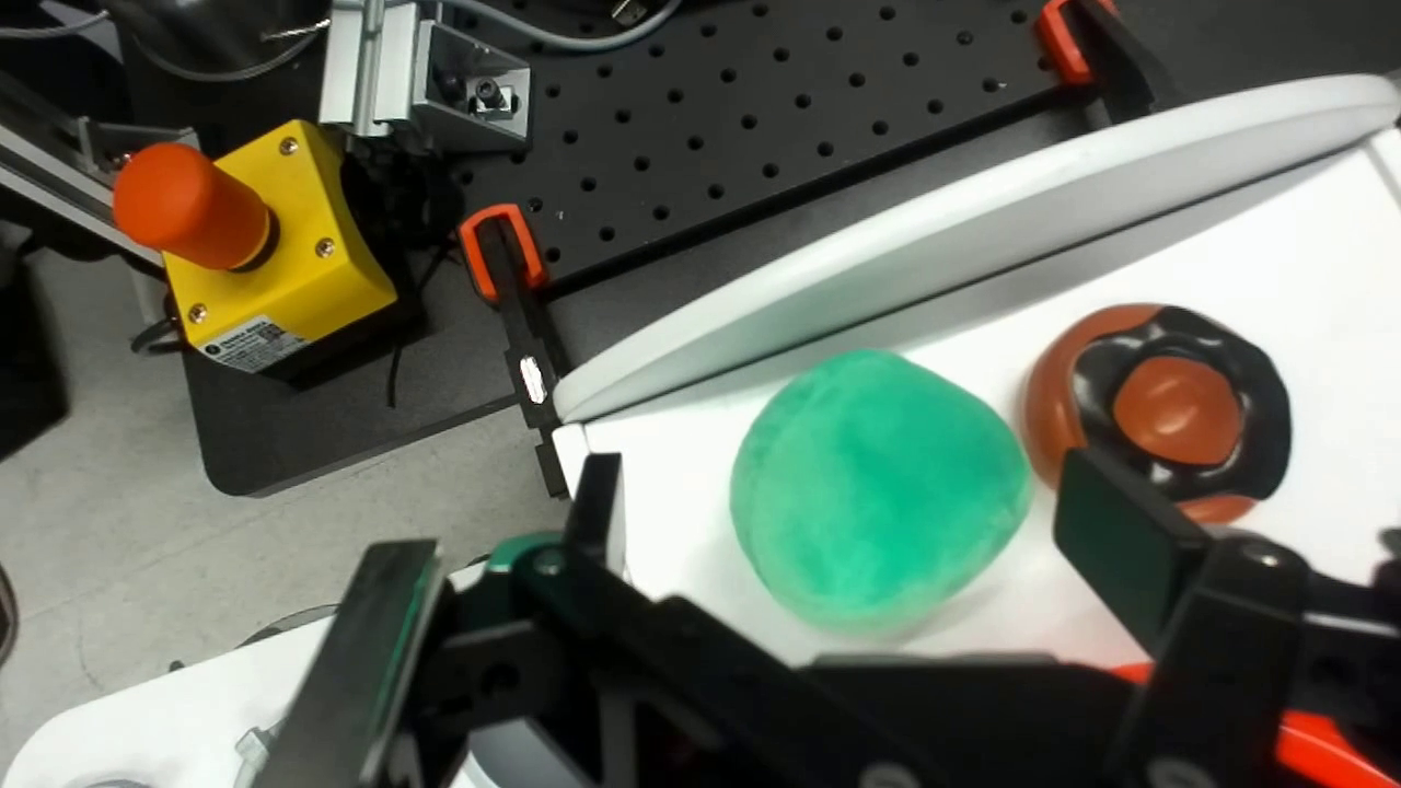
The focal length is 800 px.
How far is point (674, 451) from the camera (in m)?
0.230
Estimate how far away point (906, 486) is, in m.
0.164
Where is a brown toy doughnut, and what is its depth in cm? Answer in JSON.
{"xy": [1177, 406], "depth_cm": 19.5}
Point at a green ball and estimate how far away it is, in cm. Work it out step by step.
Location: (876, 494)
Endpoints: (764, 585), (975, 396)
Size in the image = √((975 - 764)² + (585 - 396)²) = 283 px
Real size ≈ 6.3 cm
Depth = focal length · real size / size in the image = 800 · 6.3 / 283 = 17.8 cm
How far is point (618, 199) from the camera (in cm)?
35.4
